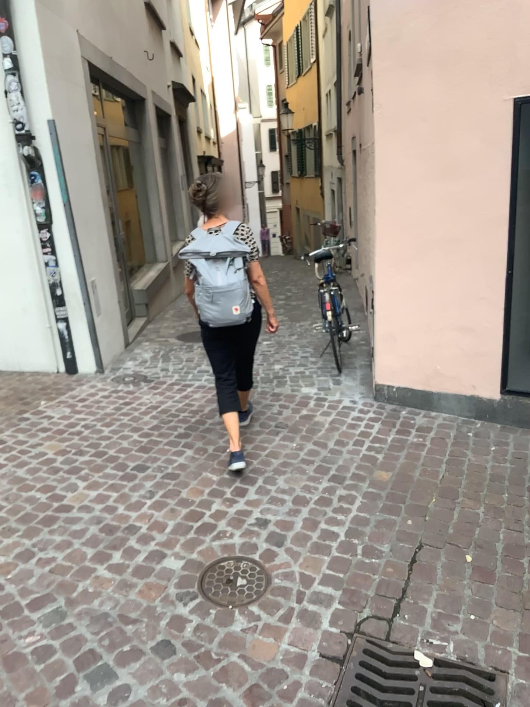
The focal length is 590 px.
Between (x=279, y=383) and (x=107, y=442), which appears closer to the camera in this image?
(x=107, y=442)

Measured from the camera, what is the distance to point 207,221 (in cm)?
312

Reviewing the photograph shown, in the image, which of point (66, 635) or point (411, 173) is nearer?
point (66, 635)

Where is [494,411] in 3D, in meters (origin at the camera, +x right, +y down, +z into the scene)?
(1.42, 0.40, 3.64)

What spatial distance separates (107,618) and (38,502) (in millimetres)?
964

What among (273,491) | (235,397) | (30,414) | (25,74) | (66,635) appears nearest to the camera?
(66,635)

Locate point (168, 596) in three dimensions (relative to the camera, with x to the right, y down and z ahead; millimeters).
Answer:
(-374, 983, 2324)

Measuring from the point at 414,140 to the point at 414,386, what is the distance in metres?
1.54

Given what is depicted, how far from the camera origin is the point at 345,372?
181 inches

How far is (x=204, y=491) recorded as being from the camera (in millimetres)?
3041

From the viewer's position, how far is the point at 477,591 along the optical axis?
2322mm

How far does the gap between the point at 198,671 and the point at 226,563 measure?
0.55 meters

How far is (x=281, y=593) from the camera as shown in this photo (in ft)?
7.69

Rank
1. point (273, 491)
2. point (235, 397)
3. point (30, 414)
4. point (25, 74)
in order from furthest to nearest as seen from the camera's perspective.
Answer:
point (25, 74), point (30, 414), point (235, 397), point (273, 491)

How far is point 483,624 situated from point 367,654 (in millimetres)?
456

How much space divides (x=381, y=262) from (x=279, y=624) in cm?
234

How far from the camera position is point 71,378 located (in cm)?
474

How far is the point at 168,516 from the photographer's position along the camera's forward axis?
2.84 metres

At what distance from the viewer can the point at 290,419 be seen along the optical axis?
383 cm

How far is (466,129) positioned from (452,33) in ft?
1.67

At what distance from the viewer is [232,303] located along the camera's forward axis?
119 inches

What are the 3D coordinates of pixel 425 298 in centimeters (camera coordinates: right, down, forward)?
(101, -30, 370)
